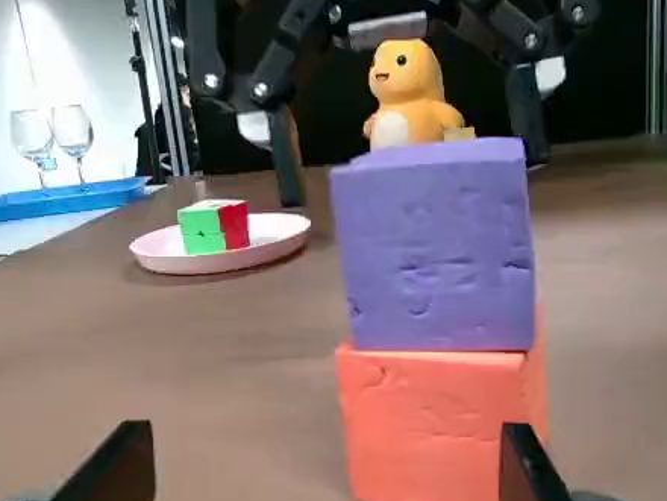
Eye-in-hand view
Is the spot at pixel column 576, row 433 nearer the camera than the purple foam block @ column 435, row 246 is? nope
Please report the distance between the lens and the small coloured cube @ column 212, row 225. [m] Around 0.57 meters.
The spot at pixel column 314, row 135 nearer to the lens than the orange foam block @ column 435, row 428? nope
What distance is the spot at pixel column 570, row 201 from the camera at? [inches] 27 inches, roughly.
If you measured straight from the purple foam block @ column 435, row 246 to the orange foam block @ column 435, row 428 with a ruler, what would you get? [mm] Estimated: 61 millimeters.
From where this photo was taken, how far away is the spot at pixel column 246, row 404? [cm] It's about 30 centimeters away.
